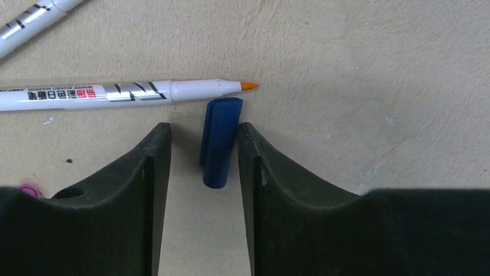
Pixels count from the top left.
Q: What's the fingertip-to-target distance if the target is the dark blue pen cap near (222, 108)? Give it in millimetres.
A: 15 millimetres.
